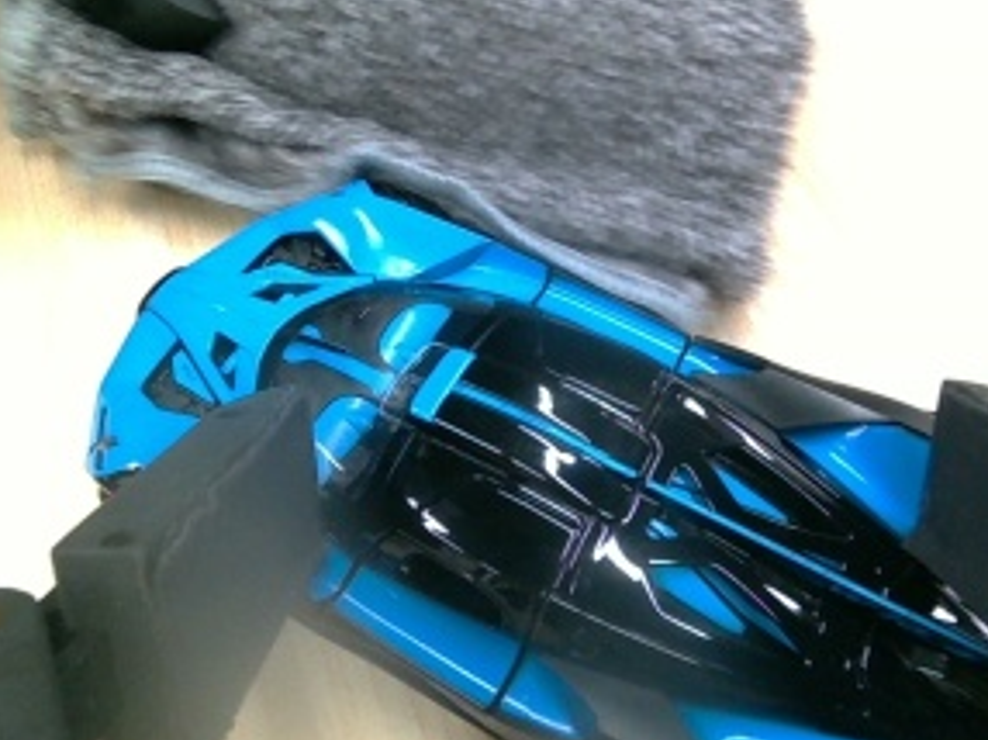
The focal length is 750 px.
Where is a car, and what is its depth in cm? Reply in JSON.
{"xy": [620, 499], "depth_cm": 9.0}
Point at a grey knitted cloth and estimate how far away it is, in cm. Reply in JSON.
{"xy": [564, 95], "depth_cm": 13.4}
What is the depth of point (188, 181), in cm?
14.7
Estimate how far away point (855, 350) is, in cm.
14.0
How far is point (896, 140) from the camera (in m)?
0.166
